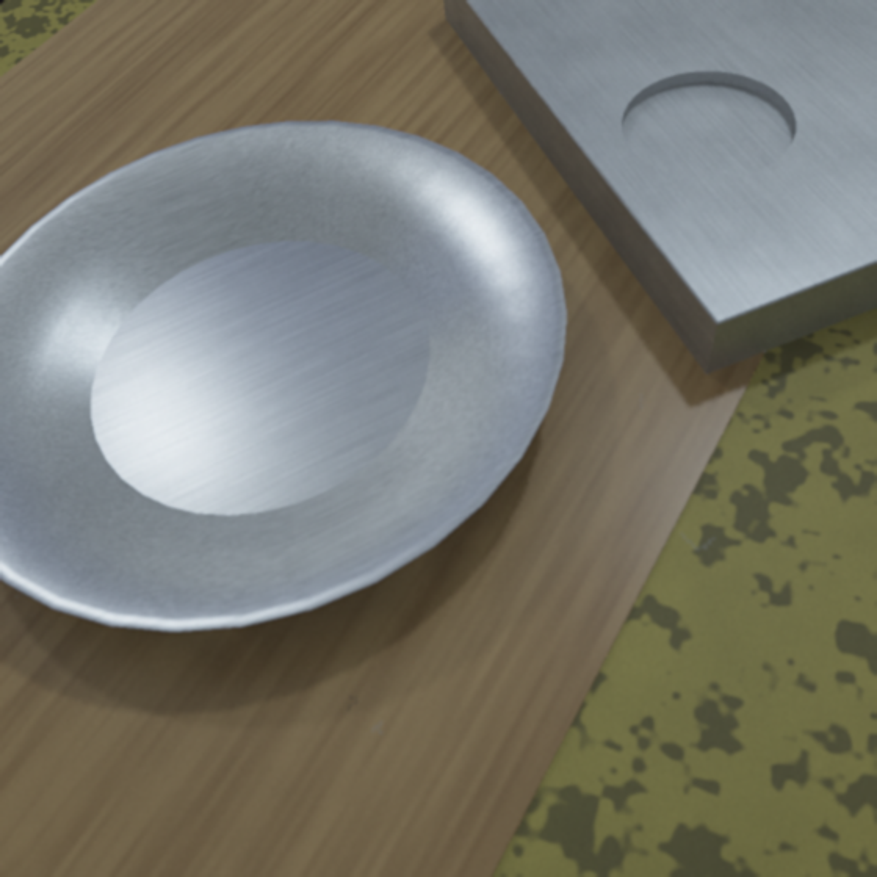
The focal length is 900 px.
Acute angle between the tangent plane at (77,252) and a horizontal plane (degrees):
26 degrees
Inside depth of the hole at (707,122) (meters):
0.004 metres
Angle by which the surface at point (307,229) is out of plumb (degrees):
66 degrees
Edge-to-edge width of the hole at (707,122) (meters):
0.051 metres
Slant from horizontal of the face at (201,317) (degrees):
0 degrees
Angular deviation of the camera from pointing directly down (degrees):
34 degrees
